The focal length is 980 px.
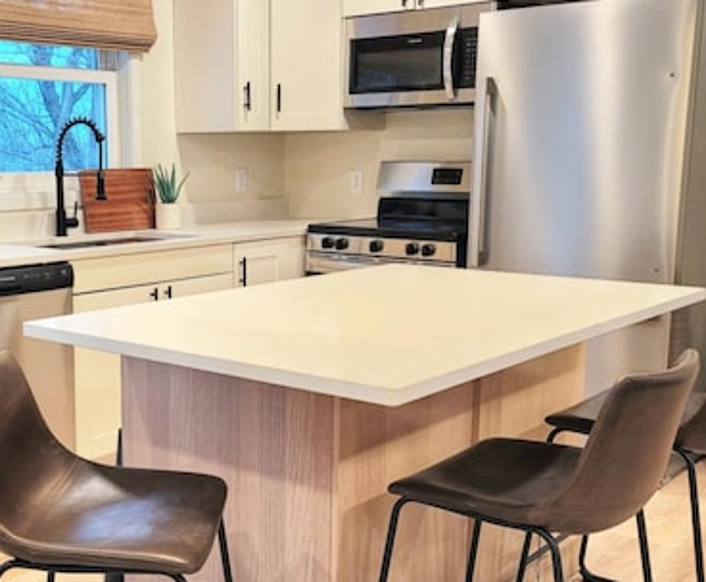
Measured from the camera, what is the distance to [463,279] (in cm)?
286

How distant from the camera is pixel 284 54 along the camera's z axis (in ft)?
15.1

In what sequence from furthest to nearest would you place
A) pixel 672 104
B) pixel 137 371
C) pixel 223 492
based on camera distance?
1. pixel 672 104
2. pixel 137 371
3. pixel 223 492

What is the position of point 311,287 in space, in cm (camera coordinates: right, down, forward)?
(-11, -1, 266)

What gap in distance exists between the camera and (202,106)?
4.59m

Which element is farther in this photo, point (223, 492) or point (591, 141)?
point (591, 141)

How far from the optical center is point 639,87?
3.64m

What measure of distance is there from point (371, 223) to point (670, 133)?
1624 millimetres

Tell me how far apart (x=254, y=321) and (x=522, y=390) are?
32.9 inches

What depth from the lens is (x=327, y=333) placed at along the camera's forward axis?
2.00 m

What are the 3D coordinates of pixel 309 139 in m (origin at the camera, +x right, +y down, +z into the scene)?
(-0.23, -0.80, 5.22)

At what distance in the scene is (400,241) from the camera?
4.34m

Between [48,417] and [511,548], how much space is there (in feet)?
5.60

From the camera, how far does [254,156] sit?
16.9 feet

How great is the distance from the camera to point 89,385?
11.8 feet

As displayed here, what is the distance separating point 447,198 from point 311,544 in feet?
9.51

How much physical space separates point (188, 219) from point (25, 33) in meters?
1.24

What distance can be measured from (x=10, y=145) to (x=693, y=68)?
8.72 feet

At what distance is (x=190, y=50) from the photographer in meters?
4.59

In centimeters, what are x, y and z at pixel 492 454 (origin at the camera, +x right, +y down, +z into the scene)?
(29, 35, 211)

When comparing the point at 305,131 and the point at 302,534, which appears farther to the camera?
the point at 305,131

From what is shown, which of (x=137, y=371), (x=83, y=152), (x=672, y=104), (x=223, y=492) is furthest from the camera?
(x=83, y=152)

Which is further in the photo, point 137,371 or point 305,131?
point 305,131
